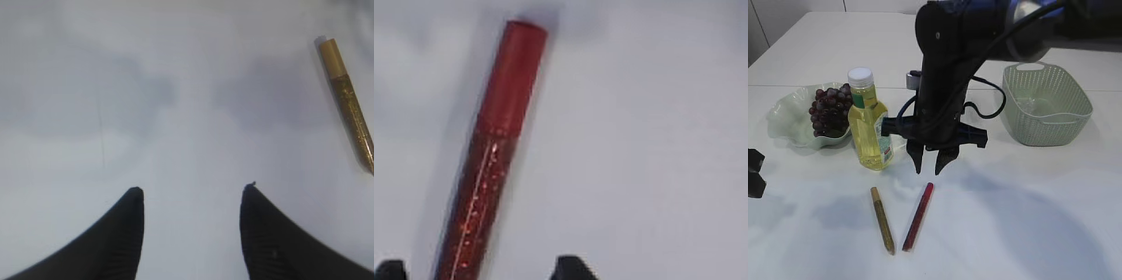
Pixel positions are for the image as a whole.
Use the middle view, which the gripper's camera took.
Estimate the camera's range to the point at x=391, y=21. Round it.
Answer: 20 cm.
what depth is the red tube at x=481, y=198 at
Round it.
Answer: 20 cm.
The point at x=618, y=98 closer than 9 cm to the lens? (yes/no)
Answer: No.
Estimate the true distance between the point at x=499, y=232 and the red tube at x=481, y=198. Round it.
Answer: 2 cm.
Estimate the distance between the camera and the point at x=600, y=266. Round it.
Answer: 22 cm.
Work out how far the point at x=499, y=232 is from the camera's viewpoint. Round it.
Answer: 22 cm.
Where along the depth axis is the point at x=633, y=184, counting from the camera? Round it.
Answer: 21 cm.
